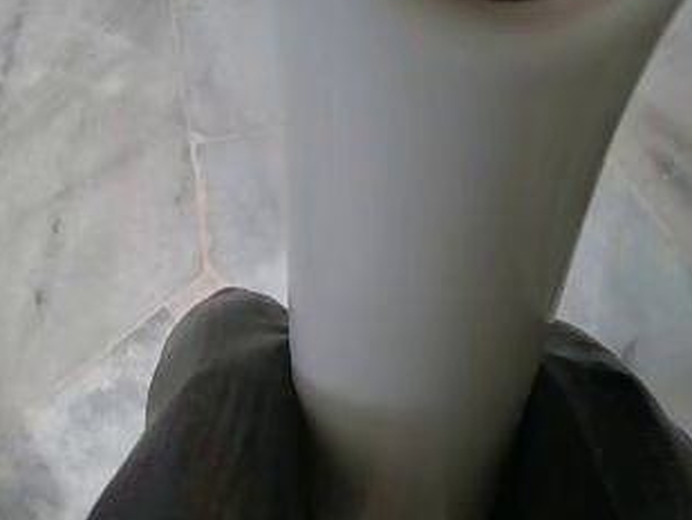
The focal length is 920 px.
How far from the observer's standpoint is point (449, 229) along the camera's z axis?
2.44 inches

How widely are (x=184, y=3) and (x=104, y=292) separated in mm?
230

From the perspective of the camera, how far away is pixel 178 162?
694mm

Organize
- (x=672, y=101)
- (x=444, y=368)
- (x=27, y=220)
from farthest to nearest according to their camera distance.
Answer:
(x=27, y=220), (x=672, y=101), (x=444, y=368)

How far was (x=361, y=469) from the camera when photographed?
3.10 inches

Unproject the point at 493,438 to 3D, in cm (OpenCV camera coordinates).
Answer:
(1.3, 1.5, 7.8)

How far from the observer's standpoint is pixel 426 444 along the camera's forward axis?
76 mm

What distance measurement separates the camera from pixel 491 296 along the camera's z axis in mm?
67

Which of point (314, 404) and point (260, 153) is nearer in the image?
point (314, 404)

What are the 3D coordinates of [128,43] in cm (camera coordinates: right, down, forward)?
(-16.6, -16.5, 69.6)

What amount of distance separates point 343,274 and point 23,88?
0.704 m

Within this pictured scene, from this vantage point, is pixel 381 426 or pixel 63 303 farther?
pixel 63 303

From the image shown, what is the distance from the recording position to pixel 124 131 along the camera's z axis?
0.700 meters

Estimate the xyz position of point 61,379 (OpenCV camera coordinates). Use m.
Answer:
(-0.226, 0.096, 0.712)

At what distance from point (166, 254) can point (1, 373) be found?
0.169 meters

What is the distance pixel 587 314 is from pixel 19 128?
45.6 cm

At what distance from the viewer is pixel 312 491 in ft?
0.265

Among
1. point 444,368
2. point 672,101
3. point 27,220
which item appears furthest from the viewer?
point 27,220

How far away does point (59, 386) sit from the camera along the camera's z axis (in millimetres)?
713

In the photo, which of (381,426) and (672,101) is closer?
(381,426)

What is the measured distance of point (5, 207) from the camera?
0.715m
